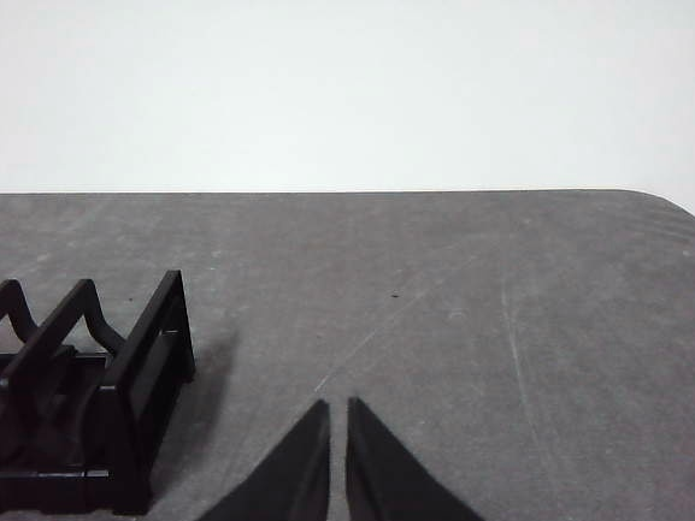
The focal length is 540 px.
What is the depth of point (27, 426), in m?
0.26
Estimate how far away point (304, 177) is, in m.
0.72
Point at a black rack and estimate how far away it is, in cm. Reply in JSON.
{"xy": [52, 427], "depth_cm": 26.9}
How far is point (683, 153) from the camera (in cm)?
71.6
